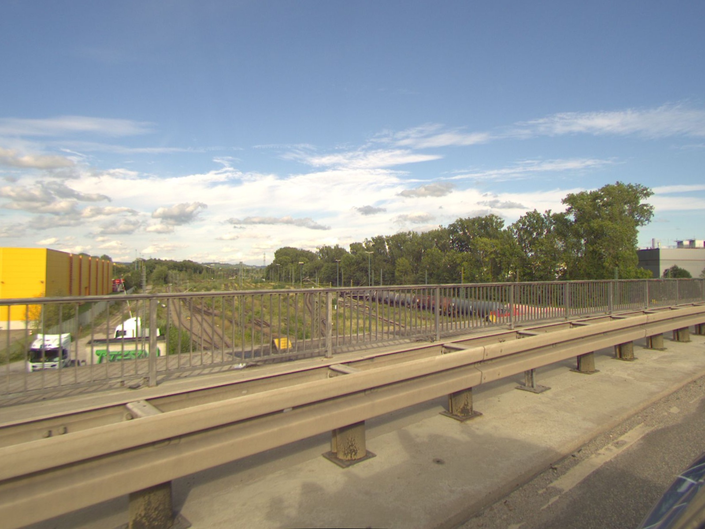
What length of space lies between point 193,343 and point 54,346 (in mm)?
23798

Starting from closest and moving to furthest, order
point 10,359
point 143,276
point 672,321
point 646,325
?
1. point 646,325
2. point 672,321
3. point 143,276
4. point 10,359

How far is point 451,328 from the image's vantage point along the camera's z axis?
9186mm

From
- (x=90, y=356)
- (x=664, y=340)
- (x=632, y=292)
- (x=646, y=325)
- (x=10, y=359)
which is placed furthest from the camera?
(x=10, y=359)

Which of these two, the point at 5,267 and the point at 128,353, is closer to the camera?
the point at 128,353

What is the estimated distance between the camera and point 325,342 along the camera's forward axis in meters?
62.4

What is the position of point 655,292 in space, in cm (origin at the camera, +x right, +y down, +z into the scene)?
(976, 88, 1438)

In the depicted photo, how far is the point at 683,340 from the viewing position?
8010 mm

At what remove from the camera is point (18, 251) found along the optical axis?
2905 inches

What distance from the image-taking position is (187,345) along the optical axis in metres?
53.0

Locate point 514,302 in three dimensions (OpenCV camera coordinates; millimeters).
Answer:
(3510, 791, 9581)

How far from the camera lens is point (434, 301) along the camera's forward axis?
802 cm

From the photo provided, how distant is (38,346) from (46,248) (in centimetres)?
4996

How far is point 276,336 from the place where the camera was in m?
68.3

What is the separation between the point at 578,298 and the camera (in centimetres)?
1138

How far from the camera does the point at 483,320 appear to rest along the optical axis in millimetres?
10894

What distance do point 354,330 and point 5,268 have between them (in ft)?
198

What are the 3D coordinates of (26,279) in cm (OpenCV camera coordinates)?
(-5639, 246, 7421)

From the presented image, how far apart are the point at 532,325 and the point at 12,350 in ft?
217

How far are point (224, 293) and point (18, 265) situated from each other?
8840 cm

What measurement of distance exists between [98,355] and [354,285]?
4003 cm

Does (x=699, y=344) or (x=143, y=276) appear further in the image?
(x=143, y=276)

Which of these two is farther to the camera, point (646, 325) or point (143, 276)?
point (143, 276)
